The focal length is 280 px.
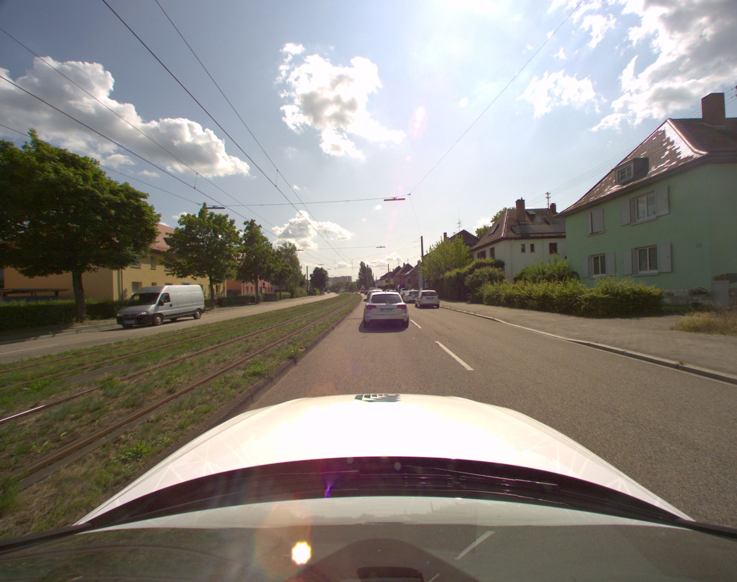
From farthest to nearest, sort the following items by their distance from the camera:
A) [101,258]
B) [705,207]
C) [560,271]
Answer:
[560,271] > [101,258] > [705,207]

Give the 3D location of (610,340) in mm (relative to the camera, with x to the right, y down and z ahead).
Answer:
(6424, 1362, 7480)

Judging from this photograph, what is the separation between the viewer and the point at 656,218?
48.7 ft

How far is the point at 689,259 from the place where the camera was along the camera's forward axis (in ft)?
43.9

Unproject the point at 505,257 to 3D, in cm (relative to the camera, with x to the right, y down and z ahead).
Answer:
(1502, -358, 3141)

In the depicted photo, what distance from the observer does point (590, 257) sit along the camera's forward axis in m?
19.4

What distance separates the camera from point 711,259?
41.4 ft

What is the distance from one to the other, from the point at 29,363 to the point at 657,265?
25.0 m

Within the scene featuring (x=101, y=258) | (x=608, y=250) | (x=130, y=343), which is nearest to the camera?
(x=130, y=343)

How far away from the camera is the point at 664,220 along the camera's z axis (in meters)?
14.5

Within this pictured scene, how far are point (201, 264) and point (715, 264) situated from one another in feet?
128

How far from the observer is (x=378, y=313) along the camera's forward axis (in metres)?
10.3

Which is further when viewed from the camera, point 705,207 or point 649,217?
point 649,217

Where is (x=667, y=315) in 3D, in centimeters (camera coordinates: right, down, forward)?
(1237, 108, 1161)

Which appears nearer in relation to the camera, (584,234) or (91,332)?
(91,332)

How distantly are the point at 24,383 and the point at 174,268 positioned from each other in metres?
30.4

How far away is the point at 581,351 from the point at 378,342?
5.03m

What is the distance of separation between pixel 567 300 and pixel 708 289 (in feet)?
18.9

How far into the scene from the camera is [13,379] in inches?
184

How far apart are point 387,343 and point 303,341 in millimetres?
2304

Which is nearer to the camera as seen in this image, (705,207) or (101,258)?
(705,207)

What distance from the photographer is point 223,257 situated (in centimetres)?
3238

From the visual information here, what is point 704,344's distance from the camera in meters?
6.48
